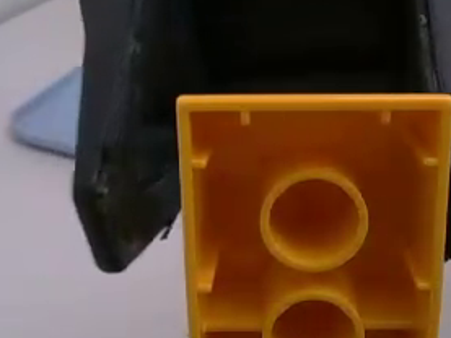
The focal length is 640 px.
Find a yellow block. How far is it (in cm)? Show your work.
Position in the image: (313, 194)
Edge pixels: (189, 314), (438, 314)
Size in the image = 438 - 189 = 249 px
Physical size ≈ 3.2 cm
Distance from the camera = focal length × physical size / size in the image = 640 × 3.2 / 249 = 8.2 cm
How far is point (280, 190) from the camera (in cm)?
7.7
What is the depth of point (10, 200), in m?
0.486
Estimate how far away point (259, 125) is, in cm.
7.5
